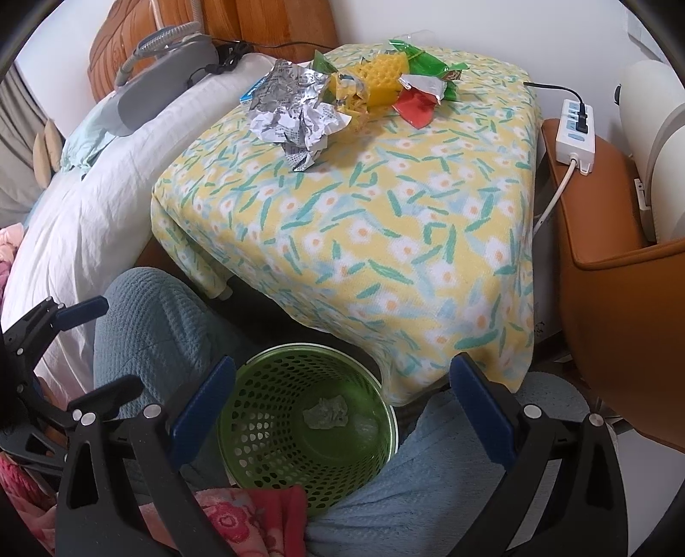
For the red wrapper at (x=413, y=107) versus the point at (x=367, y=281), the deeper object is the red wrapper at (x=413, y=107).
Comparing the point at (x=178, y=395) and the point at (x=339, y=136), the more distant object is the point at (x=339, y=136).
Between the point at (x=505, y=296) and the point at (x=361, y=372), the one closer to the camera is the point at (x=505, y=296).
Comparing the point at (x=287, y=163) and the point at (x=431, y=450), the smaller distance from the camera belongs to the point at (x=431, y=450).
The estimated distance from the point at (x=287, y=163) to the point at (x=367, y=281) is 0.14 meters.
